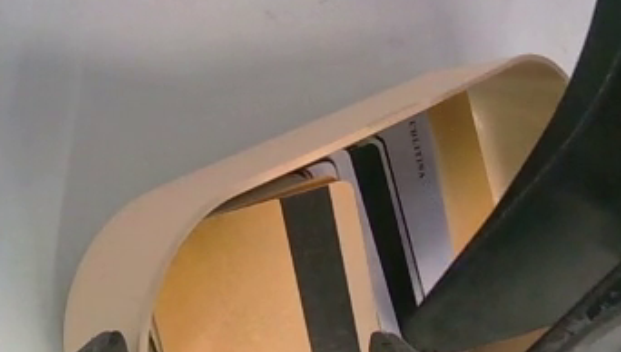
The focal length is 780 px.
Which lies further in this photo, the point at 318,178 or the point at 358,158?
the point at 358,158

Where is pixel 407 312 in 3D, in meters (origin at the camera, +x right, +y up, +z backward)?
(0.029, -0.042, -0.235)

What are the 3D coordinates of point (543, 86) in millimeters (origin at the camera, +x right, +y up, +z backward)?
(75, 28, -262)

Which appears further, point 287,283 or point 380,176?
point 380,176

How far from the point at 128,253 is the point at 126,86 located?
5.1cm

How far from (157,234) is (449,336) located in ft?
0.30

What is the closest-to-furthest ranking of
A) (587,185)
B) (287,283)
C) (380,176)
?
(287,283), (587,185), (380,176)

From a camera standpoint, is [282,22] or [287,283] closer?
[287,283]

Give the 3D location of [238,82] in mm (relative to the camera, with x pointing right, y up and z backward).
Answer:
(-21, 26, -226)

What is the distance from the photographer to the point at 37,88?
0.18 meters

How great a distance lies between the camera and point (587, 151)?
0.20 m

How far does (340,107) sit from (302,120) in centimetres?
1.7

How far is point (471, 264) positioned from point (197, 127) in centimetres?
8.2

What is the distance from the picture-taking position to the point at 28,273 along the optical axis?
0.585 ft

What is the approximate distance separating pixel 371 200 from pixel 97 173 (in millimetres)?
77

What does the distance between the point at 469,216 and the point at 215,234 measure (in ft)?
0.42

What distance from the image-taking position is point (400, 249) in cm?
23.5

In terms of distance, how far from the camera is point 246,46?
0.748ft

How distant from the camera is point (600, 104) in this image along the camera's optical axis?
0.663ft

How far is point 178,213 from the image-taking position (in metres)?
0.17

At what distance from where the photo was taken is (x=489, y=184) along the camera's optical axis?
0.917ft

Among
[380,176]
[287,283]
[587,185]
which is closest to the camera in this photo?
[287,283]

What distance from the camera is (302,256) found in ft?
0.61
